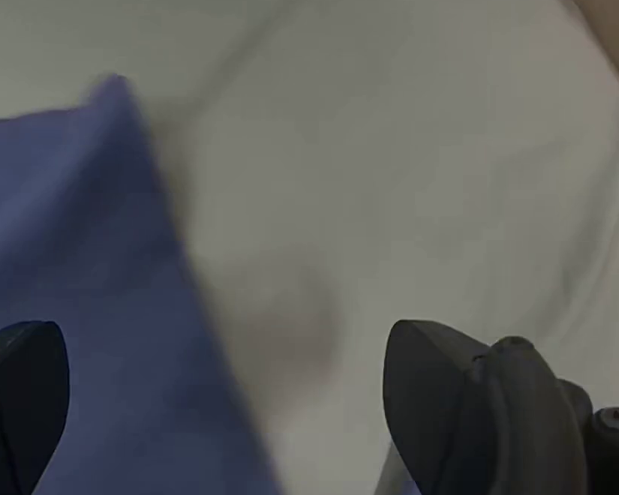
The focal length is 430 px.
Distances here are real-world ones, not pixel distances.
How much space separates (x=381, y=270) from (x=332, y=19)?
0.604ft

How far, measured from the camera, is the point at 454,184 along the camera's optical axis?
21.7 centimetres

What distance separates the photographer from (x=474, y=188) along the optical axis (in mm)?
221

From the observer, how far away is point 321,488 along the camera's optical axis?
0.136m

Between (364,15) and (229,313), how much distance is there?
0.775 ft

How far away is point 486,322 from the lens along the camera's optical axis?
184mm

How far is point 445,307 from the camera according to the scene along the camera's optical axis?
0.182 metres

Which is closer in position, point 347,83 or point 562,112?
point 347,83

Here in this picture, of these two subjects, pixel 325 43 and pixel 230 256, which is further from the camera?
pixel 325 43

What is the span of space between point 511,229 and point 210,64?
185 mm

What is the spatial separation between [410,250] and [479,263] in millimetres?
38

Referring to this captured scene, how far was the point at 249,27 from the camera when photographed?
23.6cm

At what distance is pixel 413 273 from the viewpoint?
0.609 feet

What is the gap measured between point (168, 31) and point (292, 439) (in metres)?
0.220

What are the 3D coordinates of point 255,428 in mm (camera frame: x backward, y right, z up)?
(-139, -16, -63)

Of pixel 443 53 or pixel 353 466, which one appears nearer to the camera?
pixel 353 466

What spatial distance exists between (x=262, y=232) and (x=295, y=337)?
0.147 feet

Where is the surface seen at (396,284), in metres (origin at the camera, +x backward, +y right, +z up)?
(-0.181, 0.037, -0.016)

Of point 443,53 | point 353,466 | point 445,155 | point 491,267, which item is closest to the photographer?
point 353,466

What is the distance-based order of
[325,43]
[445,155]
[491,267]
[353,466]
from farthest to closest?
[325,43], [445,155], [491,267], [353,466]

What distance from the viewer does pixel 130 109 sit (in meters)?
0.180

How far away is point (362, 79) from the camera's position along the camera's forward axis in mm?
239

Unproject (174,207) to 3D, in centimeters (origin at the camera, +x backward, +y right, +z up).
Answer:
(-16.7, -5.5, 1.5)
